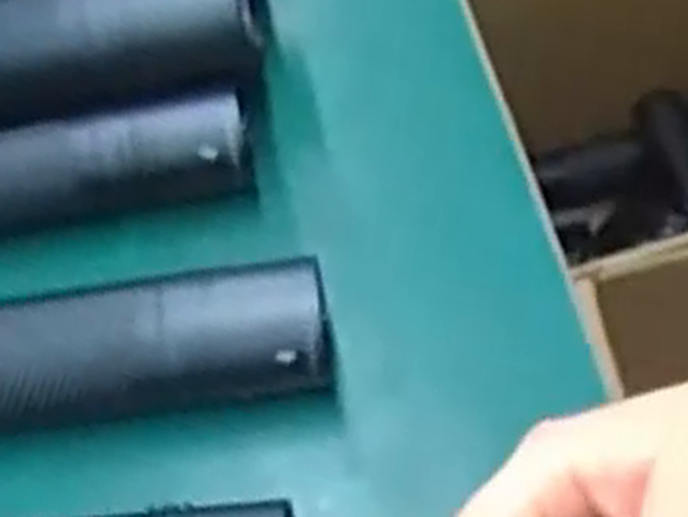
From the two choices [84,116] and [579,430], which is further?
[84,116]

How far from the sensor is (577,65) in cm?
142.1

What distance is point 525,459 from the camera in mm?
365

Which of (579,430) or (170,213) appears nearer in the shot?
(579,430)

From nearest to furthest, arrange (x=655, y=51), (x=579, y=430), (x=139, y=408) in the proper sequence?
(x=579, y=430), (x=139, y=408), (x=655, y=51)

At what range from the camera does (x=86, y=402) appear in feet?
1.91

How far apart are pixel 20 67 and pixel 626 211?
0.96 meters

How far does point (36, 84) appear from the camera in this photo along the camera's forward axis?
61.4 cm

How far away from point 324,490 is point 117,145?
0.581 ft

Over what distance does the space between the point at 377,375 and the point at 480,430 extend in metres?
0.05

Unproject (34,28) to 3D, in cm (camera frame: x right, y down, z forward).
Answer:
(-13.3, -9.9, 60.0)

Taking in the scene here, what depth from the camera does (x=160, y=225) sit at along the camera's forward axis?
2.087ft

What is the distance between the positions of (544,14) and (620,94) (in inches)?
5.84

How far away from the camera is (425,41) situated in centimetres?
72.7

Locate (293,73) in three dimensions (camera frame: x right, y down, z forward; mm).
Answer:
(-25, -93, 694)

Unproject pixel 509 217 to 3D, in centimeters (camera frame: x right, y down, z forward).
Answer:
(8.1, -2.0, 67.1)

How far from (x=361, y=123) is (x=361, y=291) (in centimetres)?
10.4

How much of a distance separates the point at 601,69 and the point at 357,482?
91.8 cm

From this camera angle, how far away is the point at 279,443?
0.59 meters

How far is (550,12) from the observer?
4.438 ft

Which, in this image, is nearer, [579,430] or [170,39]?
[579,430]

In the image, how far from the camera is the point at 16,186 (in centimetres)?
62.7

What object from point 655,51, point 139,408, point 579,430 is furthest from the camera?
point 655,51
